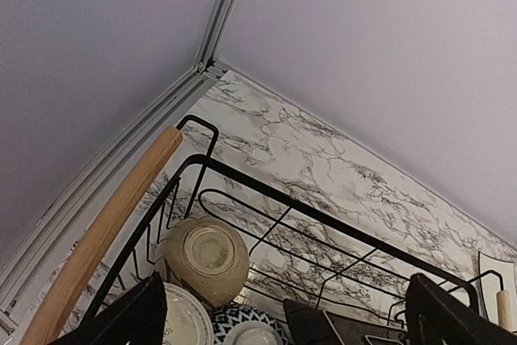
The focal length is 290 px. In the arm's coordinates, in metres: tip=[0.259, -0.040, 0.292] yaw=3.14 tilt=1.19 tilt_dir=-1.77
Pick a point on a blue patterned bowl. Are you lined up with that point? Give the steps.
Blue patterned bowl: at (239, 324)
Spot straight below the gripper: (205, 325)
Gap right in the picture ≈ 0.049 m
Gap up in the picture ≈ 0.011 m
Picture right, in the arm's axes = (cos(yaw), sin(yaw)) = (cos(3.14), sin(3.14)) = (-1.000, 0.002)
Picture up, in the arm's axes = (-sin(yaw), cos(yaw)) = (-0.002, -1.000)
Move = gap right * picture right + gap up * picture up = 0.049 * (-1.000, 0.002) + 0.011 * (-0.002, -1.000) = (-0.049, -0.011) m
Goal = tip + move = (0.259, -0.040) + (-0.049, -0.011) = (0.210, -0.051) m
Length of the move = sqrt((-0.049)^2 + (-0.011)^2) = 0.050 m
Lined up (within 0.02 m)? 0.050 >= 0.02, so no
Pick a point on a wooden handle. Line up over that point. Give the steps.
Wooden handle: at (67, 287)
Spot straight below the gripper: (205, 325)
Gap right in the picture ≈ -0.098 m
Gap up in the picture ≈ -0.001 m
Picture right, in the arm's axes = (cos(yaw), sin(yaw)) = (cos(3.14), sin(3.14)) = (-1.000, 0.002)
Picture up, in the arm's axes = (-sin(yaw), cos(yaw)) = (-0.002, -1.000)
Move = gap right * picture right + gap up * picture up = -0.098 * (-1.000, 0.002) + (-0.001) * (-0.002, -1.000) = (0.098, 0.001) m
Goal = tip + move = (0.259, -0.040) + (0.098, 0.001) = (0.357, -0.039) m
Length of the move = sqrt(0.098^2 + 0.001^2) = 0.098 m
Lined up to begin with (within 0.02 m)? 0.098 >= 0.02, so no
